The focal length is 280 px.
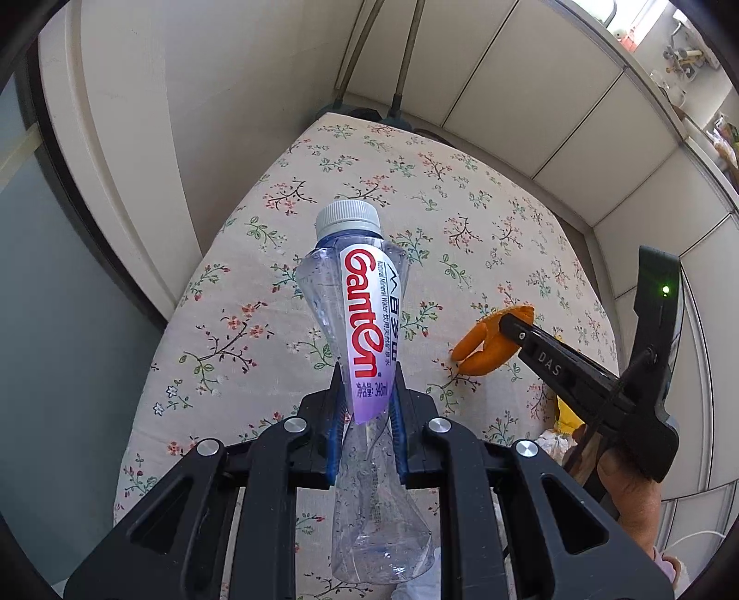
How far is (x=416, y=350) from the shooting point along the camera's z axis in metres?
0.248

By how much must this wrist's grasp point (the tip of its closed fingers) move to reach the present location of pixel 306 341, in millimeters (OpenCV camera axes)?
(-50, -3, 90)

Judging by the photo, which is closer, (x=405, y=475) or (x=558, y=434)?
(x=405, y=475)

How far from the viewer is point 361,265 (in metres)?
0.099

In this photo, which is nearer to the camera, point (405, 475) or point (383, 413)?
point (405, 475)

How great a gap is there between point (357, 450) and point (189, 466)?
0.053 m

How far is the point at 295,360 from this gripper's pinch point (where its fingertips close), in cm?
10.0

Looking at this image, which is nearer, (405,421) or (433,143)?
(405,421)

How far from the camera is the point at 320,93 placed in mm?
632

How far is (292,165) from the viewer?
0.301 metres

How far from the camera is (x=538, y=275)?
0.347 metres

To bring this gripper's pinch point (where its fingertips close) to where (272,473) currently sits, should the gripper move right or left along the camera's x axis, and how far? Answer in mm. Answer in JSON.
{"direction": "left", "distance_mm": 22}

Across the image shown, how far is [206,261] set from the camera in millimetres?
224

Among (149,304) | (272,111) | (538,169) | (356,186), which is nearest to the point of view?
(149,304)

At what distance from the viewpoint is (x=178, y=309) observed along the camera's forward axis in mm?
199

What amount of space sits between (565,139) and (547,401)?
3.083ft

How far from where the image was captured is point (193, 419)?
168 millimetres

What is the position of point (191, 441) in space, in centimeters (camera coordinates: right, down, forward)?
(-13.0, 10.3, 16.0)

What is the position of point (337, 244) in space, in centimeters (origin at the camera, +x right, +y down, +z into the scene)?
(-1.2, -2.1, 10.6)

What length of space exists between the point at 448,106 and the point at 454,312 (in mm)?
831

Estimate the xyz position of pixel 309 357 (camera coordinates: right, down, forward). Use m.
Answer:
(-0.047, 0.044, 0.217)

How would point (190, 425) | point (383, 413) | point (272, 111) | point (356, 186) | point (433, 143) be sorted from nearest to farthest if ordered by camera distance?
1. point (383, 413)
2. point (190, 425)
3. point (356, 186)
4. point (433, 143)
5. point (272, 111)

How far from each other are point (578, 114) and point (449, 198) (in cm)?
81.2

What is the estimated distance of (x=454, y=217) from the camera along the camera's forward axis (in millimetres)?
330

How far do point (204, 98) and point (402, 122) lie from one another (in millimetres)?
588

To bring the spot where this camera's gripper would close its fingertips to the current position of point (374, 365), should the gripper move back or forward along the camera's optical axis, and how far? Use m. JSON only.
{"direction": "back", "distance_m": 0.039}

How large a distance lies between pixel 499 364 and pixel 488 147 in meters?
0.931
